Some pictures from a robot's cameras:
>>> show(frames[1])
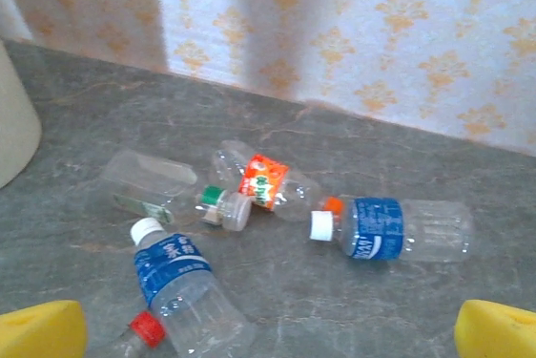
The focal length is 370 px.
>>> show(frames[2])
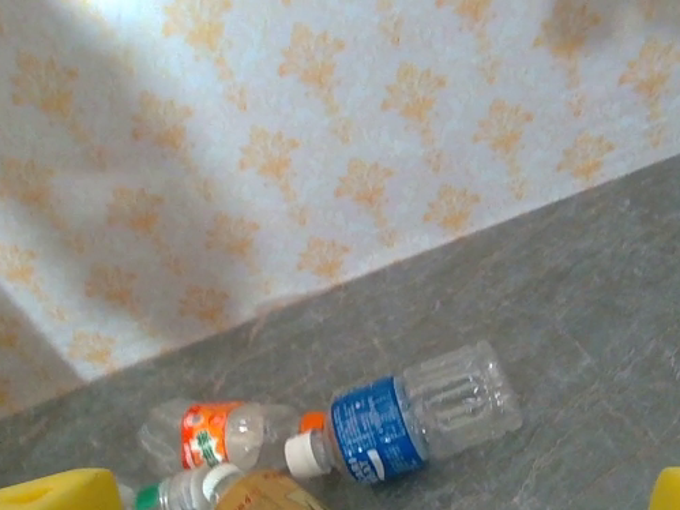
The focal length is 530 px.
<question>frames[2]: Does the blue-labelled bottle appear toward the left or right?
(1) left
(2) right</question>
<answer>2</answer>
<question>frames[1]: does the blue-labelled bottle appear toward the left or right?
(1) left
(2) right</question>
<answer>2</answer>
